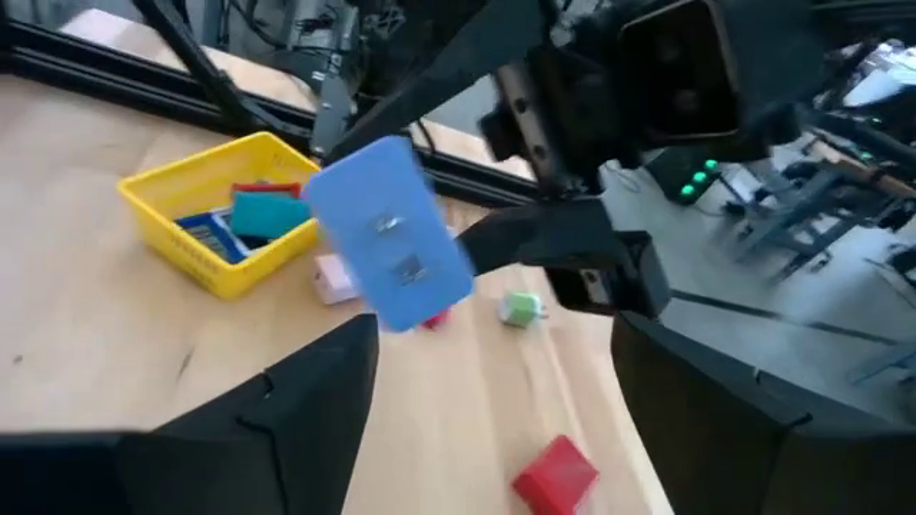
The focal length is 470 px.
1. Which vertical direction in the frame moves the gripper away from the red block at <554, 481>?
up
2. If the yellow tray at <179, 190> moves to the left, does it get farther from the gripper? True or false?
true
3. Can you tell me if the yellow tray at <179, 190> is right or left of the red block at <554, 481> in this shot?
left
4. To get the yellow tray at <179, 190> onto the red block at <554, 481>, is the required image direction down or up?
down
